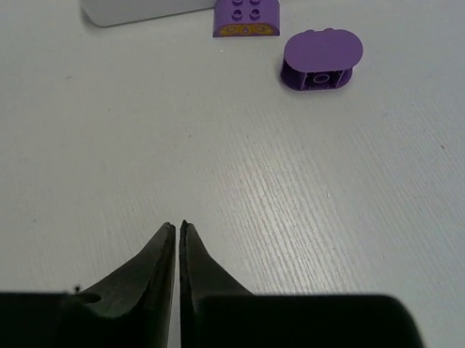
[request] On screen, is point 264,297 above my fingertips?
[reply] no
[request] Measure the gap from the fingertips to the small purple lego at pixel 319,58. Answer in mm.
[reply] 225 mm
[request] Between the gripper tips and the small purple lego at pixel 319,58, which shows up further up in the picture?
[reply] the small purple lego at pixel 319,58
